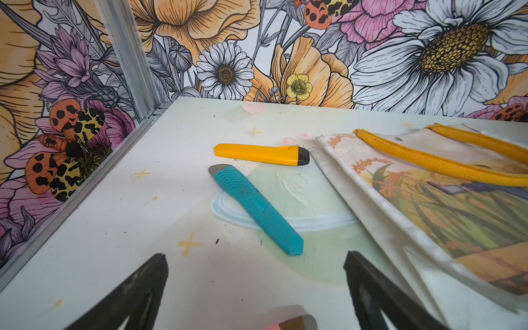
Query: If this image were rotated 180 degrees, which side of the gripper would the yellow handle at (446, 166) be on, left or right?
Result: Left.
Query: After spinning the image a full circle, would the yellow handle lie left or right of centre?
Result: Right.
